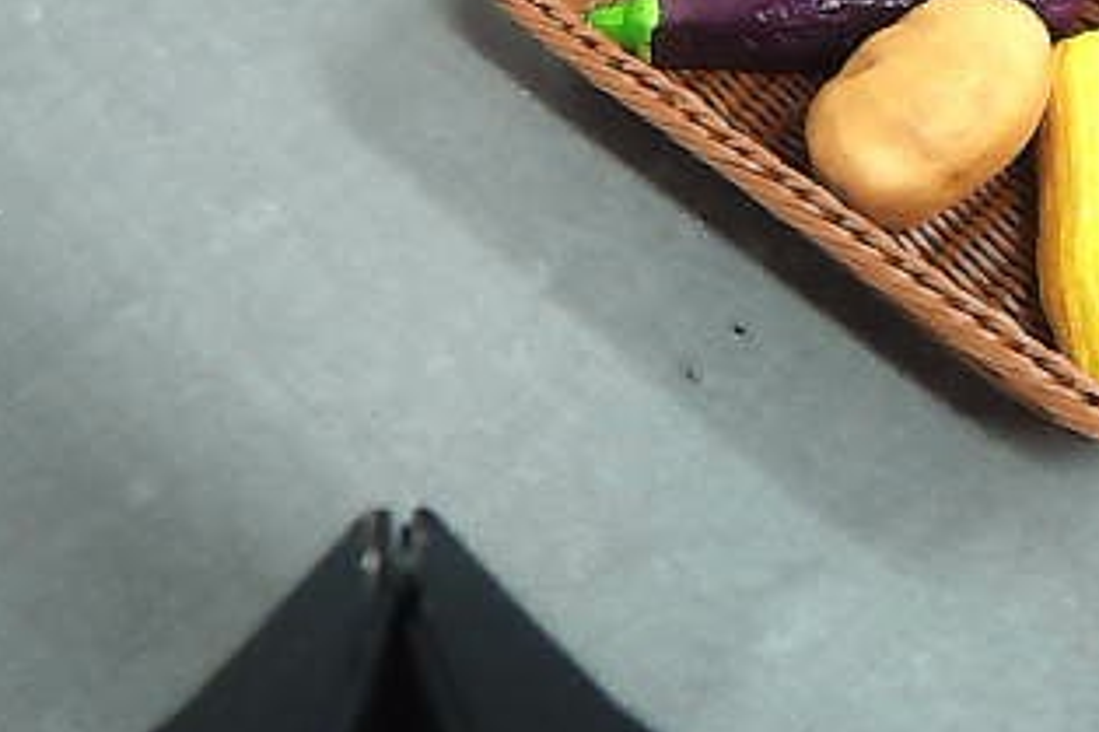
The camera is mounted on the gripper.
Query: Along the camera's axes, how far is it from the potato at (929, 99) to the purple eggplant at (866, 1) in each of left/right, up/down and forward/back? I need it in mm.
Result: left by 6; up by 38; forward by 47
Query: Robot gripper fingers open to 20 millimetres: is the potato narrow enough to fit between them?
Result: no
